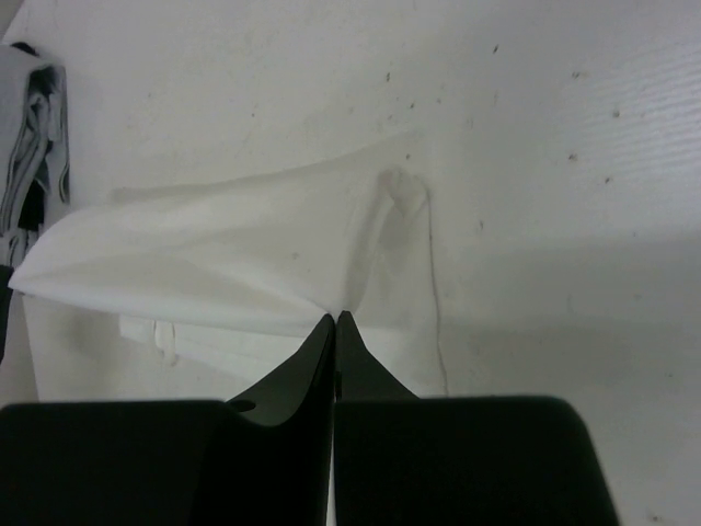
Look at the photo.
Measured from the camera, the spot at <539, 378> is 18 centimetres away.
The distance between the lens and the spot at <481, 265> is 19 centimetres.
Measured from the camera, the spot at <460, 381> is 20 centimetres away.
